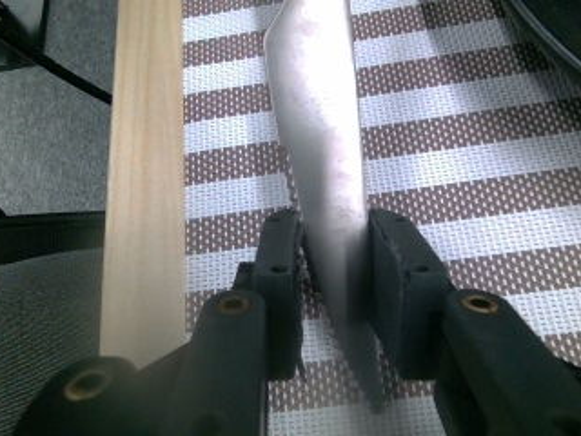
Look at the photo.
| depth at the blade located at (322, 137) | 94 mm |
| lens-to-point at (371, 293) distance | 89 mm |
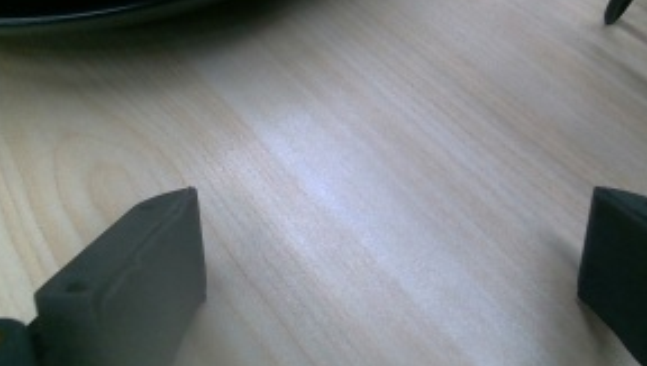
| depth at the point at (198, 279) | 96 mm |
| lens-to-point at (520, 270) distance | 102 mm |
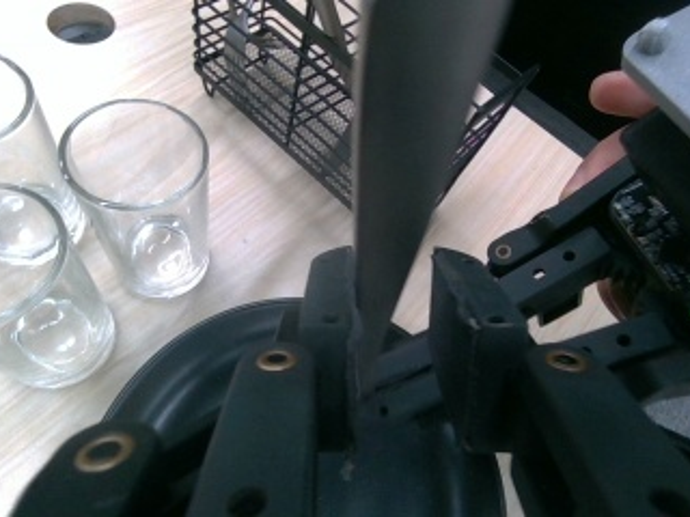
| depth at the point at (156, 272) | 258 mm |
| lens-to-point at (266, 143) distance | 368 mm |
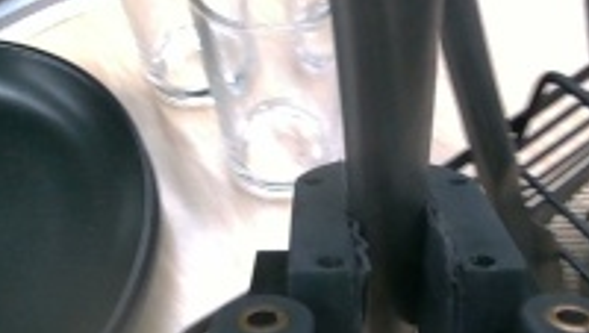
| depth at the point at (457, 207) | 89 mm |
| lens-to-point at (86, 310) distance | 243 mm |
